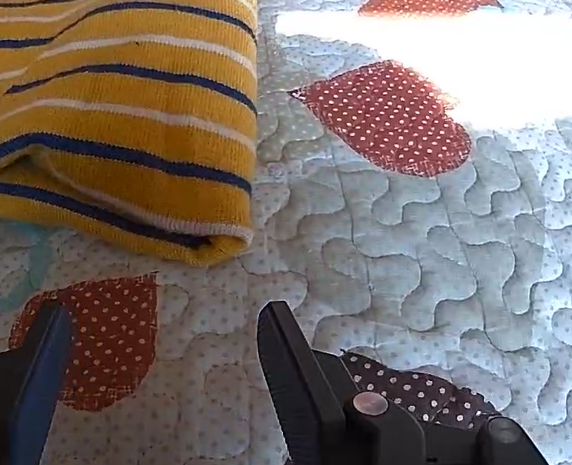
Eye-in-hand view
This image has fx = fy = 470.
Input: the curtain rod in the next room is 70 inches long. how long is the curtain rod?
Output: 70 inches
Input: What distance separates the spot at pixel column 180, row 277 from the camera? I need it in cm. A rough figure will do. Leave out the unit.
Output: 18
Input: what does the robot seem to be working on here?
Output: it looks like it's folding or handling a piece of clothing on a quilt.
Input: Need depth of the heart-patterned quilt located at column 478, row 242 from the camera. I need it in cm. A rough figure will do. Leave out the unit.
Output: 19
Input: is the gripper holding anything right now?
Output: no, its jaws are open and nothing is between them but the bedding below.
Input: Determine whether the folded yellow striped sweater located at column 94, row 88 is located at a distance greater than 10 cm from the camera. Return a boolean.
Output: True
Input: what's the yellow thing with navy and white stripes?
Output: it looks like a folded knit garment, maybe a sweater.
